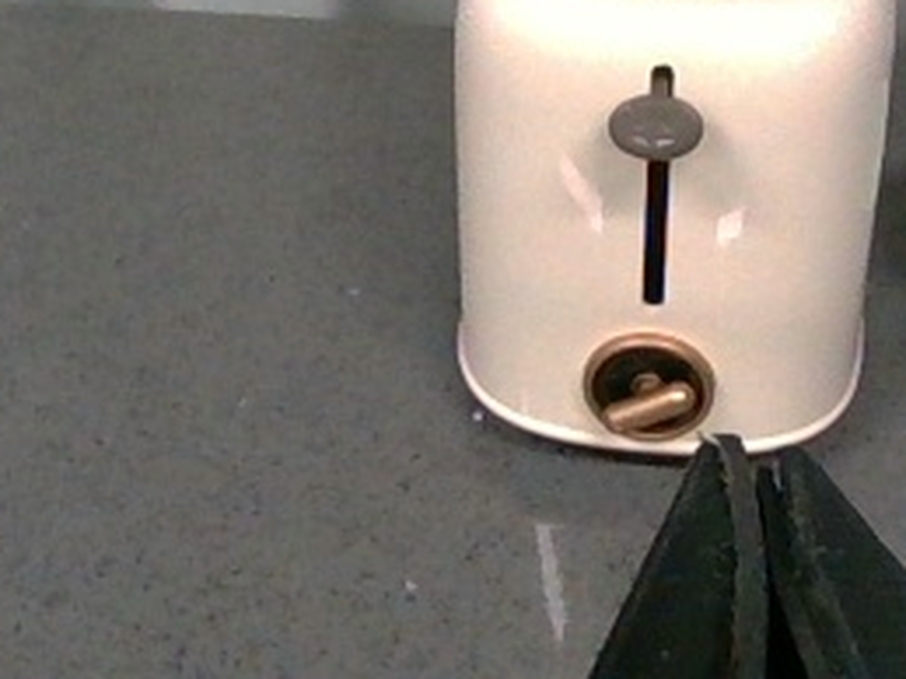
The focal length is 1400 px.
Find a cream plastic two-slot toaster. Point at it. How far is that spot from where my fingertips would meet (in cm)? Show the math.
Where the fingertips would meet: pixel (740, 493), depth: about 10.2 cm
Cream plastic two-slot toaster: pixel (669, 99), depth: about 35.6 cm
Ahead = object depth - fingertip depth = 35.6 - 10.2 = 25.4 cm
Right of the fingertips: about 0.4 cm
Down from the fingertips: about -4.6 cm
Straight-line distance = sqrt(ahead^2 + right^2 + down^2) = sqrt(25.4^2 + 0.4^2 + (-4.6)^2) = 25.8 cm
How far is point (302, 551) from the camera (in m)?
0.415
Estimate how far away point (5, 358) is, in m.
0.491
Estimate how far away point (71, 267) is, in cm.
53.8
